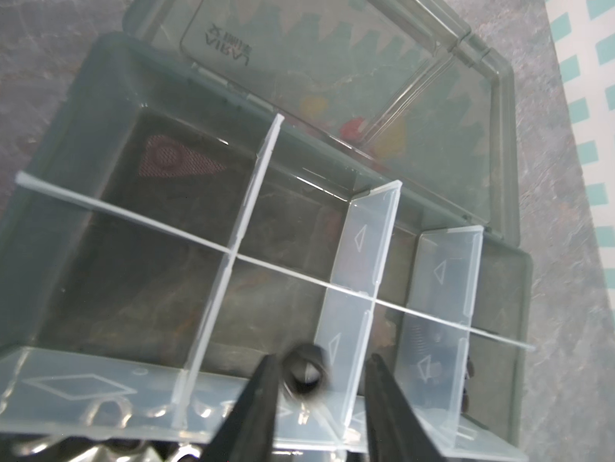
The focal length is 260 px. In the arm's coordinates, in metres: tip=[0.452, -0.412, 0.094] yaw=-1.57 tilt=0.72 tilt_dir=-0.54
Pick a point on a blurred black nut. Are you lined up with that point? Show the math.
Blurred black nut: at (304, 372)
Spot straight below the gripper: (268, 327)
Gap right in the image ≈ 0.017 m
Gap up in the image ≈ -0.021 m
Image right, in the arm's axes = (cos(yaw), sin(yaw)) = (cos(-1.57), sin(-1.57)) = (0.001, -1.000)
Image up, in the arm's axes = (-sin(yaw), cos(yaw)) = (1.000, 0.001)
Move = gap right × image right + gap up × image up = 0.017 × (0.001, -1.000) + (-0.021) × (1.000, 0.001) = (-0.021, -0.017) m
Target = tip + move = (0.452, -0.412) + (-0.021, -0.017) = (0.431, -0.429) m
Distance to move = √((-0.021)² + (-0.017)²) = 0.027 m
Lined up (within 0.02 m)? 0.027 ≥ 0.02, so no
